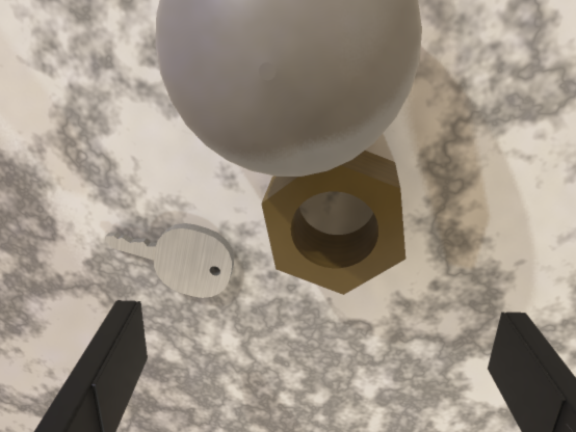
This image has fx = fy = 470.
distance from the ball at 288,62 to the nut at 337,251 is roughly 0.079 m
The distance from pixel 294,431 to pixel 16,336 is 0.126 m.
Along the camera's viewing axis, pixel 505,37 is 0.124 m out.
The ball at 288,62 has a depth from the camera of 0.079 m.
